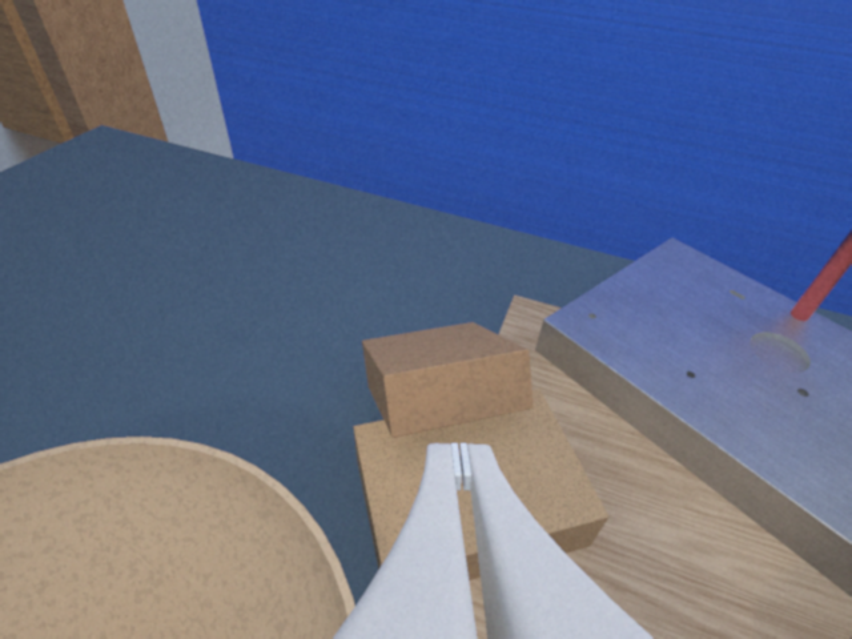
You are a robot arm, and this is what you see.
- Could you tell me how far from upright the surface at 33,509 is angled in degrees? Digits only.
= 33
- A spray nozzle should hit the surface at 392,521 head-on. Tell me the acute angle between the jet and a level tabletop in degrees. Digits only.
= 90
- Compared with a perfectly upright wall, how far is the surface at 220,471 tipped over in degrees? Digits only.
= 19
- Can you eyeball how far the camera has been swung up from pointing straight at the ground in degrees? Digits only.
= 46
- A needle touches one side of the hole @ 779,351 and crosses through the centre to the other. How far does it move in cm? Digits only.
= 3.5
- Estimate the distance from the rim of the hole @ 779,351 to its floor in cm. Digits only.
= 0.4
